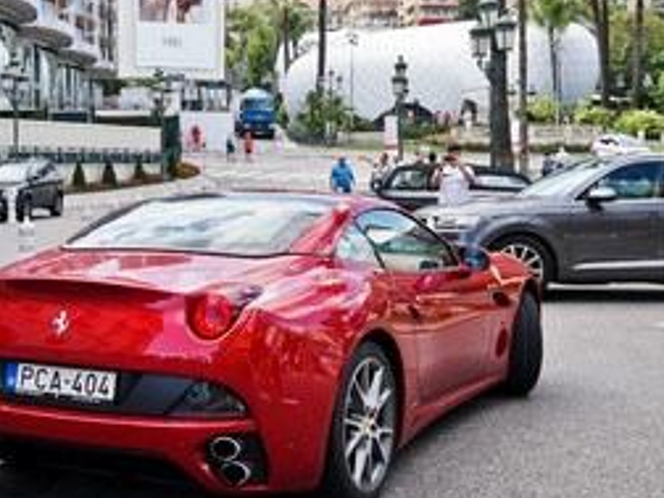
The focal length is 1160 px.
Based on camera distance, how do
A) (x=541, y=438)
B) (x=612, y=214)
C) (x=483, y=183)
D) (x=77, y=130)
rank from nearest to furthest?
1. (x=541, y=438)
2. (x=612, y=214)
3. (x=483, y=183)
4. (x=77, y=130)

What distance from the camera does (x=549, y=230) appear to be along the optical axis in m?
13.2

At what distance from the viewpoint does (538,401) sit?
25.0ft

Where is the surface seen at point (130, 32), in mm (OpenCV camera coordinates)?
(-12059, -12921, 68493)

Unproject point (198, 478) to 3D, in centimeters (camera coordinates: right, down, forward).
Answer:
(-52, 88, 448)

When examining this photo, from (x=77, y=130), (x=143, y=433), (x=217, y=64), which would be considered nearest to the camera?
(x=143, y=433)

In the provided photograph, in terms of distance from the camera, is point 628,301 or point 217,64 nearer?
point 628,301

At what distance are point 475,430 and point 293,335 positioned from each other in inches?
96.0

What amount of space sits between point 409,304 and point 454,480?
33.9 inches

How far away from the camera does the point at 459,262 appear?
6.69 metres

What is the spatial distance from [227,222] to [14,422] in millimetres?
1545

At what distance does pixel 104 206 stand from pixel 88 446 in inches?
1375

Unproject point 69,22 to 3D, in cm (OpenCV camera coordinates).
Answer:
(-1773, -1532, 7714)

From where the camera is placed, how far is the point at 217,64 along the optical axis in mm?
71552

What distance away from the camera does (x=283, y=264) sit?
16.9 feet

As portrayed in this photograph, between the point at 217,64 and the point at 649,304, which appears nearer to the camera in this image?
the point at 649,304

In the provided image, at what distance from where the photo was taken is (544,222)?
13187 mm

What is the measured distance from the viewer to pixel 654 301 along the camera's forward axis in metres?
13.8

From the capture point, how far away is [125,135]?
63525 mm

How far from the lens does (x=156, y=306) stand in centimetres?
459

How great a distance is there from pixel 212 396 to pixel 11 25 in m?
63.5

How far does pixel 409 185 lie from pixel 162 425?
722 inches

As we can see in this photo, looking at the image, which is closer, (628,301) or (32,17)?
(628,301)
